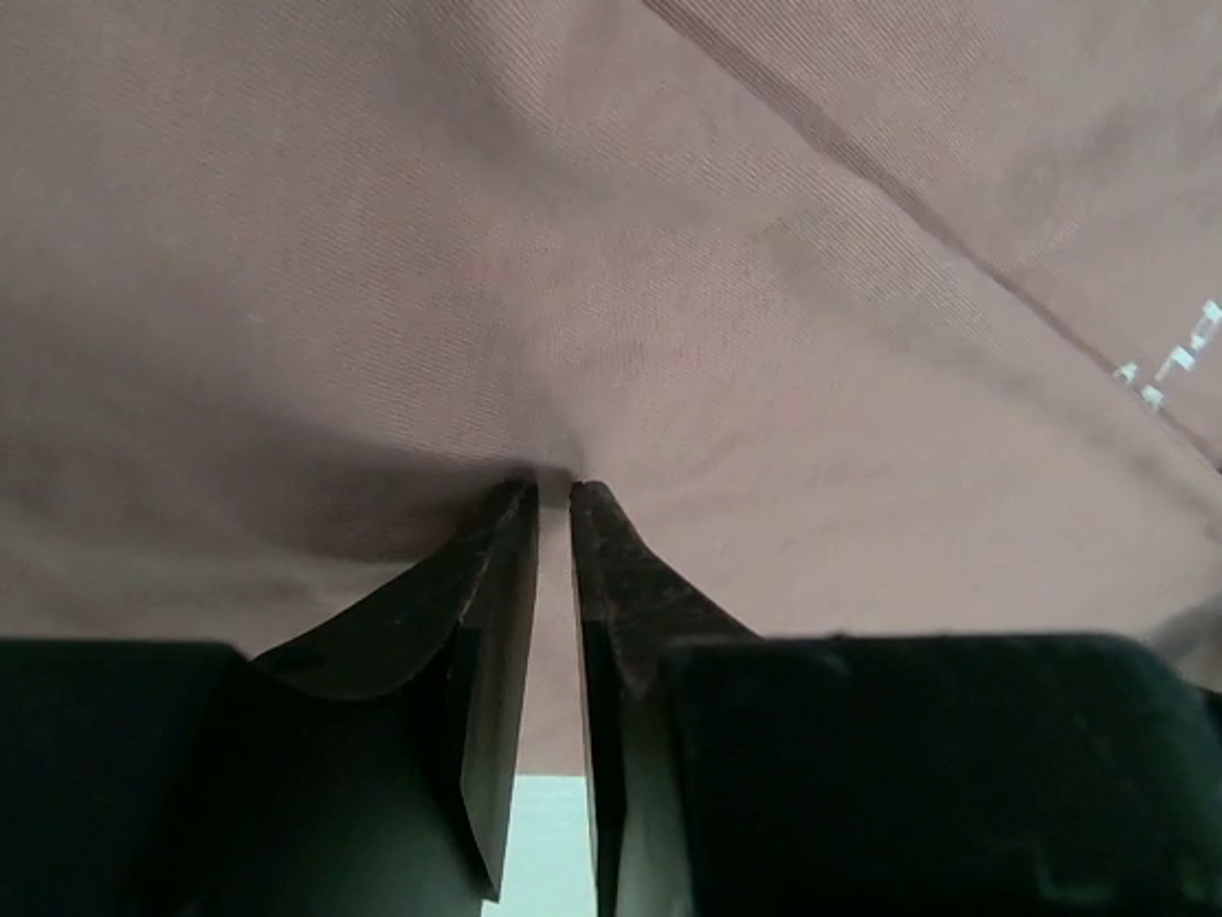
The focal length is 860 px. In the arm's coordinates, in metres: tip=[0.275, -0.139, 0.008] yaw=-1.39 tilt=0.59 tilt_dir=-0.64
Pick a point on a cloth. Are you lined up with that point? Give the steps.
Cloth: pixel (530, 192)
Going straight down, the gripper lands at: (543, 495)
Gap right in the picture ~ -0.001 m
Gap up in the picture ~ 0.054 m
Picture right, in the arm's axes = (cos(yaw), sin(yaw)) = (cos(-1.39), sin(-1.39)) = (0.180, -0.984)
Picture up, in the arm's axes = (-sin(yaw), cos(yaw)) = (0.984, 0.180)
Move = gap right * picture right + gap up * picture up = -0.001 * (0.180, -0.984) + 0.054 * (0.984, 0.180) = (0.053, 0.011) m
Goal = tip + move = (0.275, -0.139) + (0.053, 0.011) = (0.328, -0.128) m
Length of the move = sqrt(0.053**2 + 0.011**2) = 0.054 m
Lined up (within 0.02 m)? 0.054 >= 0.02, so no
